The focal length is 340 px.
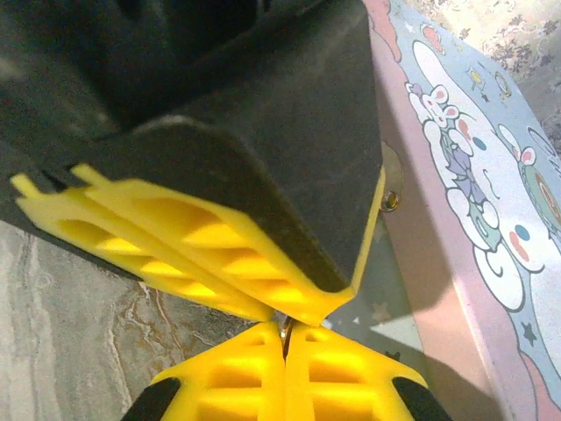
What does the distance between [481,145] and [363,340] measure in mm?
81

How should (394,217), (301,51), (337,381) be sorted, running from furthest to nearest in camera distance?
(394,217) > (337,381) > (301,51)

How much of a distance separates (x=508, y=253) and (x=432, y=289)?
0.03 m

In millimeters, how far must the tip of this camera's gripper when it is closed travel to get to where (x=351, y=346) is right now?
24

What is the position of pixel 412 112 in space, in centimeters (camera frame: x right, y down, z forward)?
(3.9, -2.9, 10.2)

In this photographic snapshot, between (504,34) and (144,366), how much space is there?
0.49 meters

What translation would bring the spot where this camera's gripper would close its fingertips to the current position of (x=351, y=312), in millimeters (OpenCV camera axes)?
(20, -5, 10)

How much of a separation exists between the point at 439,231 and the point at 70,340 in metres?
0.10

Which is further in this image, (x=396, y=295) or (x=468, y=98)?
(x=468, y=98)

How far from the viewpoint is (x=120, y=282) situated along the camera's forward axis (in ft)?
0.36

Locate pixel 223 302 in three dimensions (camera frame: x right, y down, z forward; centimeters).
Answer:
(-1.3, 2.0, 7.5)

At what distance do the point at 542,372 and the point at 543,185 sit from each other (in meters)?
0.09

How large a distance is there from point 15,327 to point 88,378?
0.02 m

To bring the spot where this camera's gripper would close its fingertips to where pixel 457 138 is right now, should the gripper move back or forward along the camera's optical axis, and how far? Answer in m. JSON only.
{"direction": "forward", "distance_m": 0.019}

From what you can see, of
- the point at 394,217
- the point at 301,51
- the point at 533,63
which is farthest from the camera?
the point at 533,63

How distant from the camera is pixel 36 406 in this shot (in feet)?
0.28

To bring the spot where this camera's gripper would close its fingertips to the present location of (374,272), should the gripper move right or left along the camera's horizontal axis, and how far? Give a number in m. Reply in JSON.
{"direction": "right", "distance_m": 0.026}

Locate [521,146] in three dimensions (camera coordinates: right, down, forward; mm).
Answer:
(103, -28, 145)

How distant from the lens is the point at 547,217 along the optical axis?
0.12m

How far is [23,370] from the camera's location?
8.8 centimetres

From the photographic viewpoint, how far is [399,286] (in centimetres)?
9.1

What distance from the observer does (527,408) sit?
0.235 feet

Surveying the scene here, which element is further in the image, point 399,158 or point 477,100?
point 477,100

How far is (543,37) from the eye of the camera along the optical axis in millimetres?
375

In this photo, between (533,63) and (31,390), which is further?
(533,63)

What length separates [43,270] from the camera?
0.10 meters

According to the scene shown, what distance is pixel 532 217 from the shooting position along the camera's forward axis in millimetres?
117
